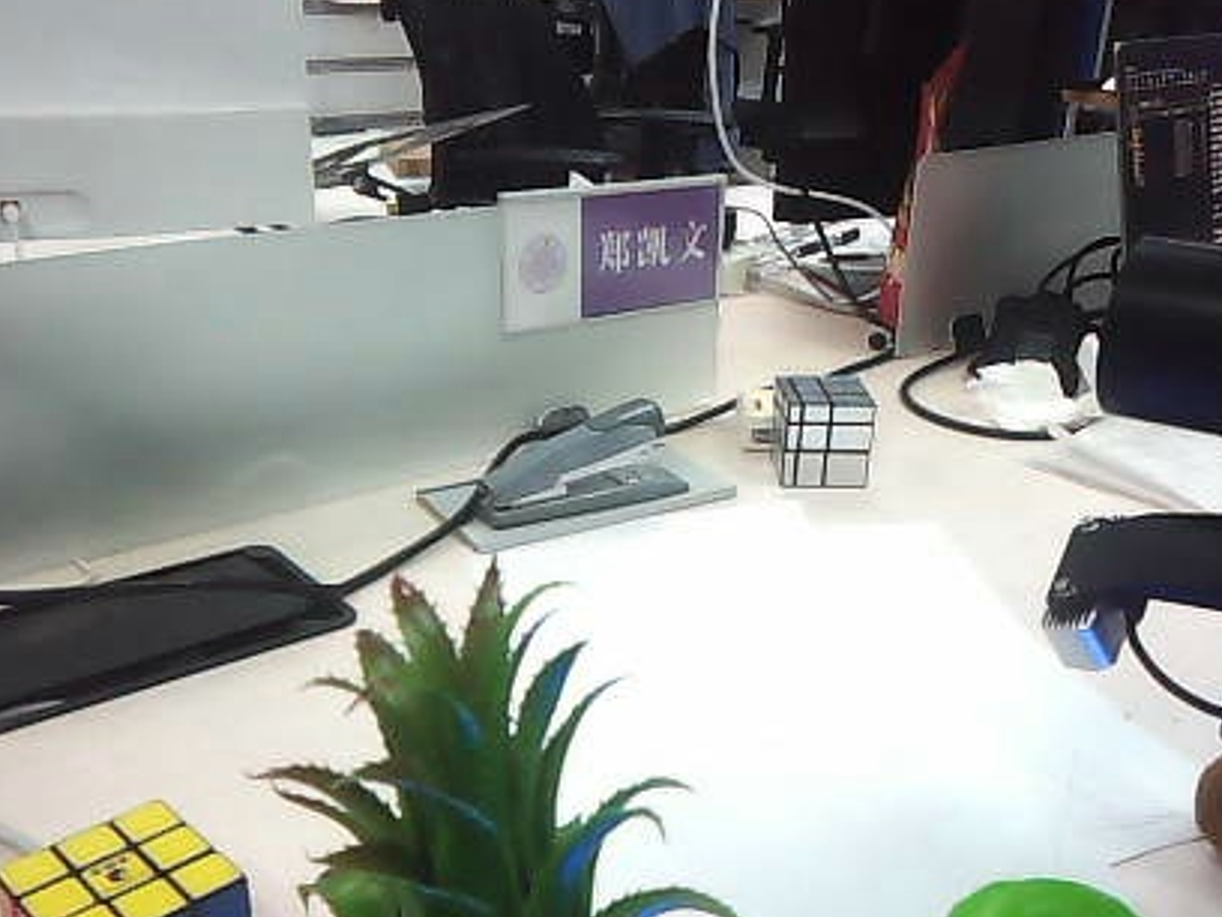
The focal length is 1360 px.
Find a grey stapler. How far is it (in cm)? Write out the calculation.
Position in the image: (600, 462)
Edge pixels: (566, 429), (586, 511)
Apparent size = sqrt((586 - 566)^2 + (511 - 429)^2) = 84 px
Actual size: about 5.0 cm
Distance from the camera = focal length * actual size / apparent size = 1360 * 5.0 / 84 = 81.0 cm
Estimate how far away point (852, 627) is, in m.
0.721
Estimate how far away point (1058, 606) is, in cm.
50.9
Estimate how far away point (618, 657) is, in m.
0.684
